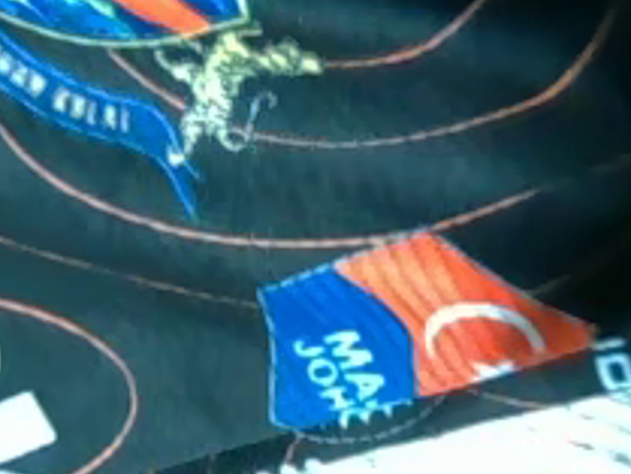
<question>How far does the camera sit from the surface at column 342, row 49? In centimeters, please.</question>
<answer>approximately 10.8 cm</answer>
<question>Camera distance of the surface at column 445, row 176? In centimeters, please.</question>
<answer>approximately 11.1 cm</answer>
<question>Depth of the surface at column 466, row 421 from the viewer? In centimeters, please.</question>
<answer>approximately 12.7 cm</answer>
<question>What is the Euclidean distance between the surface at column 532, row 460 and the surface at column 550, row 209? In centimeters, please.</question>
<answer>approximately 4.1 cm</answer>
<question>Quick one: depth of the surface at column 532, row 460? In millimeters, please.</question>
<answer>approximately 132 mm</answer>
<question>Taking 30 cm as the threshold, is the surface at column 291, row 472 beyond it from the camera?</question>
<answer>no</answer>
